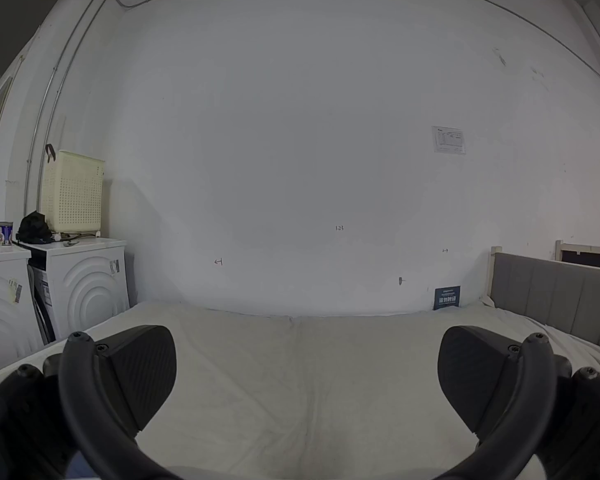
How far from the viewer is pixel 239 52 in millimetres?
1127

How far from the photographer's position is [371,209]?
116.7 centimetres

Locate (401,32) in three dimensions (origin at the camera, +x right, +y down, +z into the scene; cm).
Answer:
(69.4, -137.0, 104.3)

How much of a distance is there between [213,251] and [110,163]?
3.463 ft

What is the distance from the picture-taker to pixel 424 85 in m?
1.082

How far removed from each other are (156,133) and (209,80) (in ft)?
1.576

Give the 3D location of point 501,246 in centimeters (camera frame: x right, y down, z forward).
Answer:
(117.4, 7.9, 104.7)

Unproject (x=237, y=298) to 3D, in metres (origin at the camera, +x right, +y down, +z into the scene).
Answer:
(-0.341, 0.325, 1.242)

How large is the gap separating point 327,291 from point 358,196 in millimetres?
521

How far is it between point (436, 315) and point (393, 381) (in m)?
0.628

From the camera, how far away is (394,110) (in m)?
1.112

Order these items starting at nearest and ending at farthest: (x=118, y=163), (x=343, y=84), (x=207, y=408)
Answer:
(x=207, y=408) → (x=343, y=84) → (x=118, y=163)

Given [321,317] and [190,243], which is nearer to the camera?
[321,317]

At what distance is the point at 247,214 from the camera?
1.210m

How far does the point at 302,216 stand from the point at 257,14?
146.3 cm

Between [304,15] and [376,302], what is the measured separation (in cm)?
187.1

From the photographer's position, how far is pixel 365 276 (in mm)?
1191

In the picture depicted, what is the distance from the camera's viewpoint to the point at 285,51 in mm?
1111

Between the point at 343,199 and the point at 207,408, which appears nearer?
the point at 207,408

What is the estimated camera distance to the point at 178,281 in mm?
1265

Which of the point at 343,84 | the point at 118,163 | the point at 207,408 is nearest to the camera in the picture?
the point at 207,408

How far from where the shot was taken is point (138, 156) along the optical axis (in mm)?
1232
